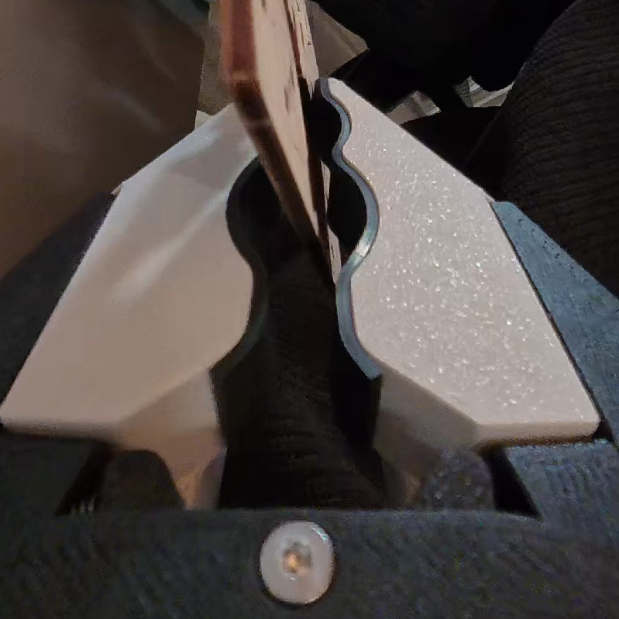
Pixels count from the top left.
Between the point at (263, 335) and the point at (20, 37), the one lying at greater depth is the point at (20, 37).
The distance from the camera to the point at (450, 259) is 0.086 m.
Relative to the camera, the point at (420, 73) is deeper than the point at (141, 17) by 0.179 m.
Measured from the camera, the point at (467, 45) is 0.363 m away.
